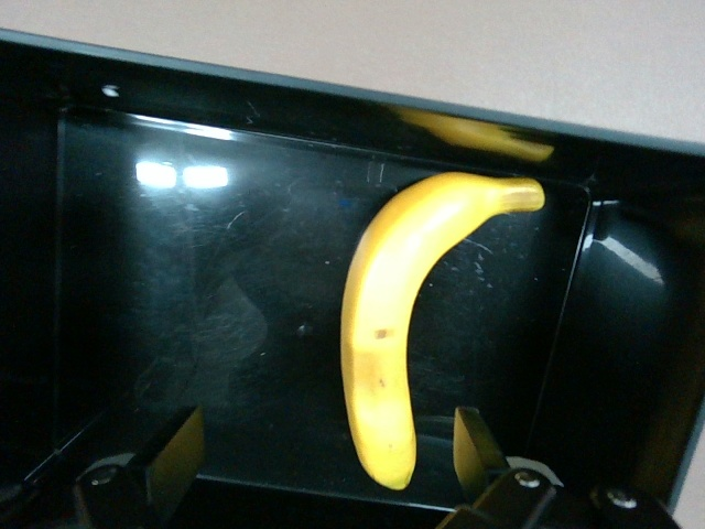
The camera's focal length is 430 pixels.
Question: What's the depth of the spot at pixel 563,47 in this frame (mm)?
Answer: It's about 226 millimeters away.

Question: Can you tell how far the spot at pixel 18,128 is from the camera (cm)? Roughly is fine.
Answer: Close to 21 centimeters.

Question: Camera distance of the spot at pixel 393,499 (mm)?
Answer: Depth: 279 millimeters.

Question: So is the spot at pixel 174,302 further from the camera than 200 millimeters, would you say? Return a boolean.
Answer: True

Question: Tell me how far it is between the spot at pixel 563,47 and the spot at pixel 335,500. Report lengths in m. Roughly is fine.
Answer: My estimate is 0.30 meters.

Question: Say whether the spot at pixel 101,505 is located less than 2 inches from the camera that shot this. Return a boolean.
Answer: False

